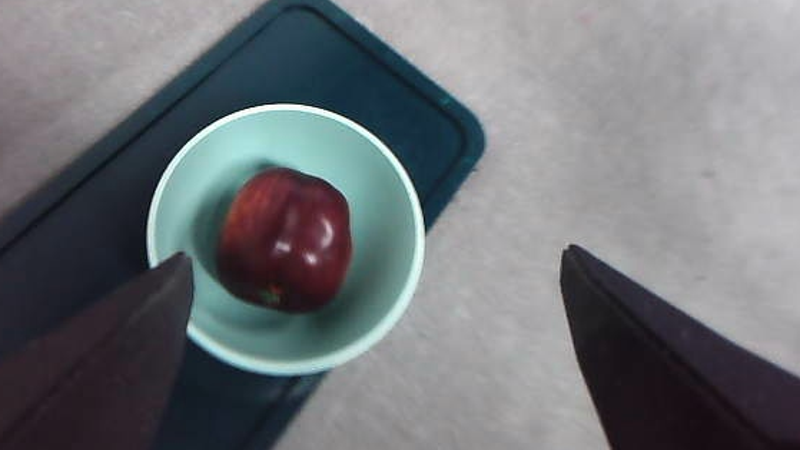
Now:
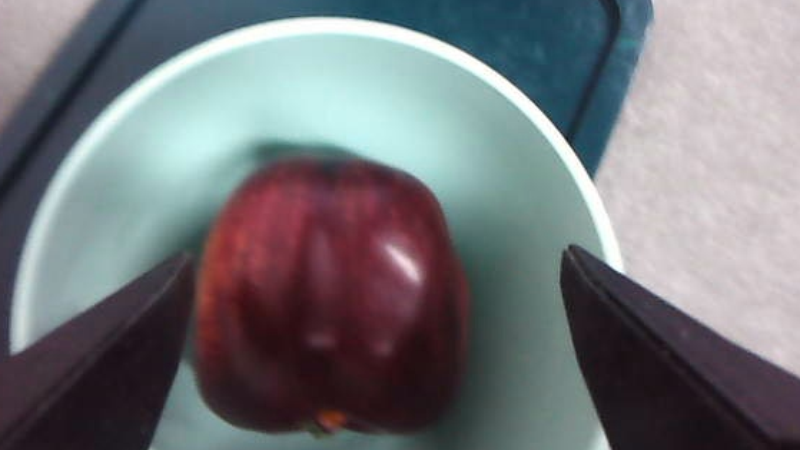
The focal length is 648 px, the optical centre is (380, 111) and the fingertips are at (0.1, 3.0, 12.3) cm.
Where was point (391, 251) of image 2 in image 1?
[322, 218]
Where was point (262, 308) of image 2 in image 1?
[261, 226]
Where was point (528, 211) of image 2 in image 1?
[391, 225]
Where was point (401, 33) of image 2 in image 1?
[349, 122]
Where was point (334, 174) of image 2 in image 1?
[303, 178]
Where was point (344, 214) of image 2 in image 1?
[305, 196]
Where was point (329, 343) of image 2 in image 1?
[287, 249]
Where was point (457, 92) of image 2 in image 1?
[369, 156]
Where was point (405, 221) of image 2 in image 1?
[332, 207]
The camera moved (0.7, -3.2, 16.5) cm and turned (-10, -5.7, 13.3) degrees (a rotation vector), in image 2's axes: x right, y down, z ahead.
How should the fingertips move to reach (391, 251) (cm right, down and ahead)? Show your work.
Match in image 1: (322, 218)
Lens distortion: small
Corrected for the turn = (322, 218) rotated by (10, 5.7, -13.3) degrees = (399, 108)
Disparity in y = 108 − 251 = -143 px
Pixels from centre = 108 − 111 = -3 px
Depth = (focal length × move down − pixels from centre × move ahead) ÷ disparity = (648 × (-3.2) − (-3) × 16.5) ÷ (-143) = (-2073.6 − (-49.5)) ÷ (-143) = -2024.1 ÷ (-143) = 14.2 cm
Right of the camera = (x − centre x) × depth ÷ focal length = (391 − 380) × 14.2 ÷ 648 = 0.2 cm
Down from the camera = (y − centre y) × depth ÷ focal length = (251 − 111) × 14.2 ÷ 648 = 3.1 cm
Offset = (right, down, depth) − fingertips = (0.2, 3.1, 14.2) − (0.1, 3.0, 12.3) = (0.1, 0.1, 1.9) cm
Between the fingers? no
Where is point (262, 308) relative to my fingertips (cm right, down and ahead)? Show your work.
Match in image 1: (261, 226)
Lens distortion: small
Corrected for the turn = (261, 226) rotated by (10, 5.7, -13.3) degrees = (344, 128)
Disparity in y = 128 − 308 = -180 px
Pixels from centre = 128 − 111 = 17 px
Depth = (focal length × move down − pixels from centre × move ahead) ÷ disparity = (648 × (-3.2) − 17 × 16.5) ÷ (-180) = (-2073.6 − 280.5) ÷ (-180) = -2354.1 ÷ (-180) = 13.1 cm
Right of the camera = (x − centre x) × depth ÷ focal length = (262 − 380) × 13.1 ÷ 648 = -2.4 cm
Down from the camera = (y − centre y) × depth ÷ focal length = (308 − 111) × 13.1 ÷ 648 = 4.0 cm
Offset = (right, down, depth) − fingertips = (-2.4, 4.0, 13.1) − (0.1, 3.0, 12.3) = (-2.5, 1.0, 0.8) cm
Between the fingers? maybe
